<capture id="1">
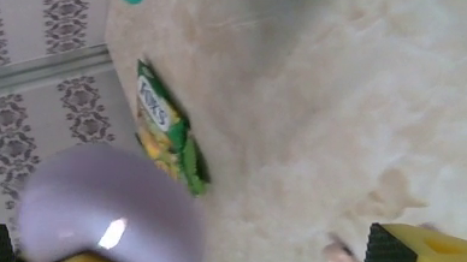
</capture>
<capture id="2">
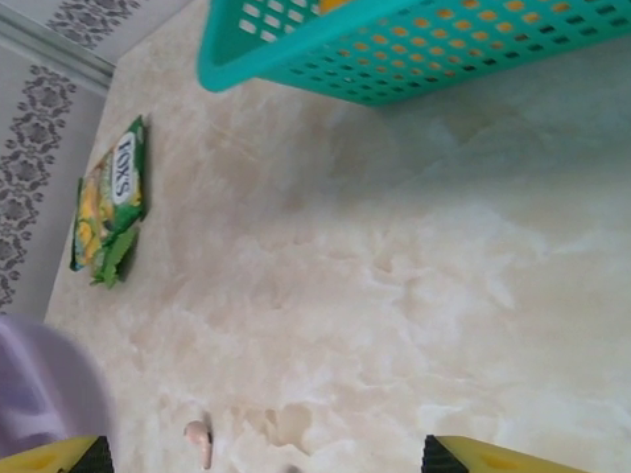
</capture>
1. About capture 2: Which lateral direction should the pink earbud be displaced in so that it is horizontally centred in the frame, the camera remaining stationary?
Right.
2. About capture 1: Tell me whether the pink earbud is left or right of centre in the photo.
Right.
